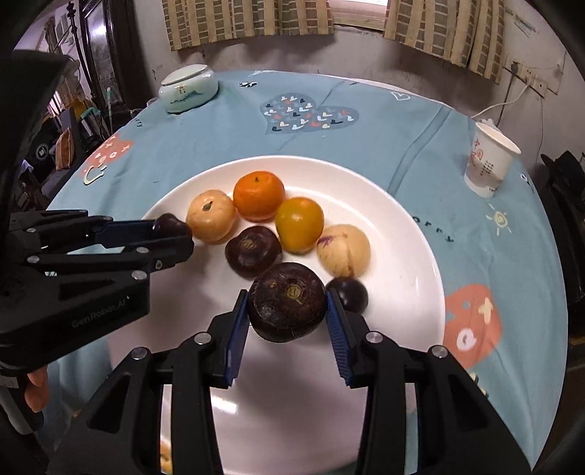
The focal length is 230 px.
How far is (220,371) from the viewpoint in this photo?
0.064 meters

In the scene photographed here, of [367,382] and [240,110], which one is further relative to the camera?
[240,110]

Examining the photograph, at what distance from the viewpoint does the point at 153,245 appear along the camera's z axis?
0.113 m

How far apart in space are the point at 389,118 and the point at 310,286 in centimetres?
33.7

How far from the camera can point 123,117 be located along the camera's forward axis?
3.471 feet

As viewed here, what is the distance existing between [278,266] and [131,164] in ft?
1.069

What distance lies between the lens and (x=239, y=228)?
0.194 meters

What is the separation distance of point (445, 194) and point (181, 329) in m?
0.300

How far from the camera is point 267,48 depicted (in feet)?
2.462

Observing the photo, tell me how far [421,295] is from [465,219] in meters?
0.130

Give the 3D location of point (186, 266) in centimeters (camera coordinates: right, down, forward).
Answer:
(-8.9, 2.3, 17.8)

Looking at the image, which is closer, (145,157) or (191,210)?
(191,210)

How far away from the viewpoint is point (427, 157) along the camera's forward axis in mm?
251

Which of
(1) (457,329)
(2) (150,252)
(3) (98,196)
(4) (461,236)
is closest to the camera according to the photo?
(2) (150,252)

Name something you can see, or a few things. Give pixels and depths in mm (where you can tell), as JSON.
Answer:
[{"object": "yellow fruit", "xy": [299, 224], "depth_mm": 160}, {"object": "pale peach-coloured fruit", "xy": [211, 215], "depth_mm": 172}, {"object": "white plate", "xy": [402, 219], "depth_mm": 161}, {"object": "pale green lidded jar", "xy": [188, 87], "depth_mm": 341}, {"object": "dark purple round fruit", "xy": [287, 301], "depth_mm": 104}, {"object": "paper cup", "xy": [488, 159]}]

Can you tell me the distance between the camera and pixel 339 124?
302 millimetres

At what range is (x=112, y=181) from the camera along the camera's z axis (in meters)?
0.268

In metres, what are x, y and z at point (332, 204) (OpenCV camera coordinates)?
(0.038, -0.030, 0.194)
